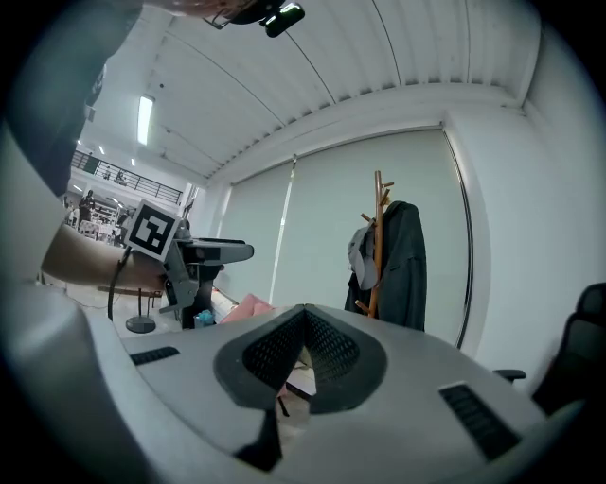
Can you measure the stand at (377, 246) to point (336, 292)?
0.67 meters
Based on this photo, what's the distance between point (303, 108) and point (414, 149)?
1.32 meters
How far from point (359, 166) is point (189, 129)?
2.69 meters
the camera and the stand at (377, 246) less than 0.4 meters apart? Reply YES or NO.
NO
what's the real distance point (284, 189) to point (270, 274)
1.07 meters
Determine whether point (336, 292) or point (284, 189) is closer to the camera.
point (336, 292)
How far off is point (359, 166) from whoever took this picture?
1.27 meters
